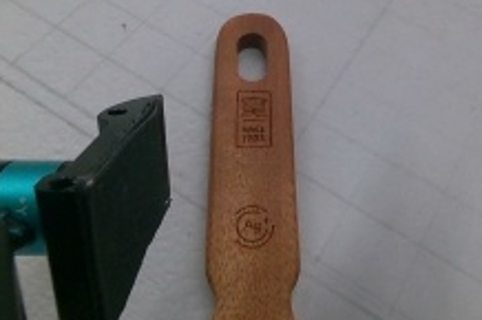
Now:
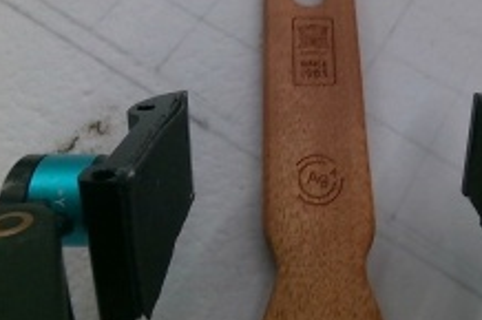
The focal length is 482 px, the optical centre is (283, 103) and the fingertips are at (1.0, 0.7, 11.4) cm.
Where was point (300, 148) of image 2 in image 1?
[239, 200]
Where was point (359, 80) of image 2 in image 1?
[291, 143]
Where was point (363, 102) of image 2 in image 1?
[294, 162]
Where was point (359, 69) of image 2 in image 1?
[291, 134]
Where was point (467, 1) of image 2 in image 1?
[386, 78]
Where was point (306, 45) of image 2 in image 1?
[247, 114]
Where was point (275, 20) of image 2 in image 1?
[223, 93]
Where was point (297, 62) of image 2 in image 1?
[239, 128]
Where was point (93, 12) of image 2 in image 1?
[68, 82]
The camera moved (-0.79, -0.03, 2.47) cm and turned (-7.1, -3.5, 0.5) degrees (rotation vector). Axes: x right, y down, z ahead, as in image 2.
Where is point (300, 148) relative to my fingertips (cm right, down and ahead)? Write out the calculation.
Match in image 1: (239, 200)
Lens distortion: small
With the camera's turn undone = (239, 200) rotated by (7.1, 3.5, -0.5) degrees = (270, 139)
Parallax in x = 270 - 300 = -30 px
Pixels from centre = 270 - 283 = -13 px
Depth = (focal length * move right - pixels from centre * move ahead) / parallax = (482 * (-0.79) - (-13) * 2.47) / (-30) = (-380.78 - (-32.11)) / (-30) = -348.67 / (-30) = 11.6 cm
Right of the camera = (x - centre x) * depth / focal length = (300 - 283) * 11.6 / 482 = 0.4 cm
Down from the camera = (y - centre y) * depth / focal length = (148 - 103) * 11.6 / 482 = 1.1 cm
From the fingertips = (right, down, depth) - fingertips = (0.4, 1.1, 11.6) - (1.0, 0.7, 11.4) = (-0.6, 0.4, 0.2) cm
Between the fingers? yes
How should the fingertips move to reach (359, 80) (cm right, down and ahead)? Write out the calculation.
Match in image 1: (291, 143)
Lens distortion: small
With the camera's turn undone = (291, 143) rotated by (7.1, 3.5, -0.5) degrees = (321, 83)
Parallax in x = 321 - 359 = -38 px
Pixels from centre = 321 - 283 = 38 px
Depth = (focal length * move right - pixels from centre * move ahead) / parallax = (482 * (-0.79) - 38 * 2.47) / (-38) = (-380.78 - 93.86) / (-38) = -474.64 / (-38) = 12.5 cm
Right of the camera = (x - centre x) * depth / focal length = (359 - 283) * 12.5 / 482 = 2.0 cm
Down from the camera = (y - centre y) * depth / focal length = (80 - 103) * 12.5 / 482 = -0.6 cm
From the fingertips = (right, down, depth) - fingertips = (2.0, -0.6, 12.5) - (1.0, 0.7, 11.4) = (1.0, -1.3, 1.1) cm
Between the fingers? no
